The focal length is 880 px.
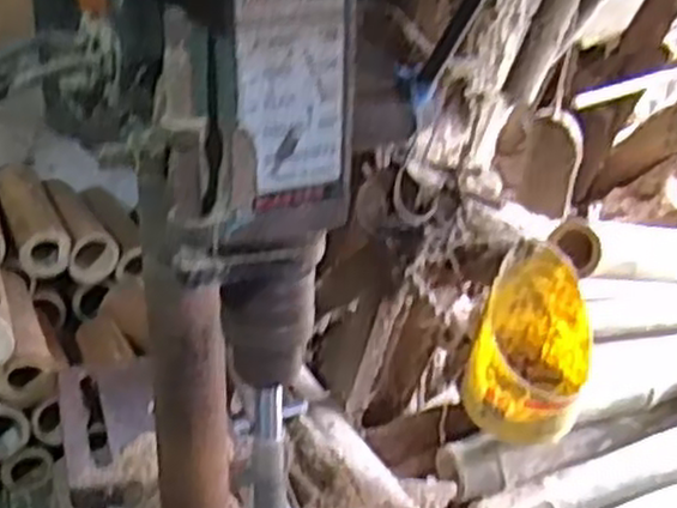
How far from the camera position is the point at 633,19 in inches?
53.43

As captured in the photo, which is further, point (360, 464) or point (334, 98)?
point (360, 464)

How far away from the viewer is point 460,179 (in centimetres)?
73.8

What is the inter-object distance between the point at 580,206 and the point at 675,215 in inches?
6.95

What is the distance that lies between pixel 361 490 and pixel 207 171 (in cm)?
50.8

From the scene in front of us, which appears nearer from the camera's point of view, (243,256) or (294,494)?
(243,256)

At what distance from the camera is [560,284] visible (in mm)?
758

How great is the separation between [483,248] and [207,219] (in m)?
0.443

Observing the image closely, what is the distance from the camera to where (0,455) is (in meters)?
0.757

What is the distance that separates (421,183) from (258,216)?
0.414 m

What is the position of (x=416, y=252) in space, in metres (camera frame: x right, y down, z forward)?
(0.060, -0.001, 0.718)

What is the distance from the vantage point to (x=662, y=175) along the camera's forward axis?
1.401 m

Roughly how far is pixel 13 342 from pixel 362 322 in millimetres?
327

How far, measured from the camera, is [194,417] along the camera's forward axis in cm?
52.6

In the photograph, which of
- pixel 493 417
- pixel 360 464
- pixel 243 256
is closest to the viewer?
pixel 243 256

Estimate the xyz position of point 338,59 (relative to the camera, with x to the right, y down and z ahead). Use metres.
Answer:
(-0.001, -0.070, 0.322)

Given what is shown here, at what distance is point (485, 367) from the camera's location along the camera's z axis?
2.407 feet

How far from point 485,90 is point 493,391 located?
305 millimetres

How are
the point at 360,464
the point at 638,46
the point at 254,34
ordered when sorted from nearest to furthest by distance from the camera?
1. the point at 254,34
2. the point at 360,464
3. the point at 638,46

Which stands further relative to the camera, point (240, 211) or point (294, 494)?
point (294, 494)

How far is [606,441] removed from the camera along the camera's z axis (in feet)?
3.091

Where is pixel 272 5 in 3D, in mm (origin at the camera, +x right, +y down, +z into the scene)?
(-23, -85, 302)

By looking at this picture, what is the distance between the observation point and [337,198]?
1.137 ft
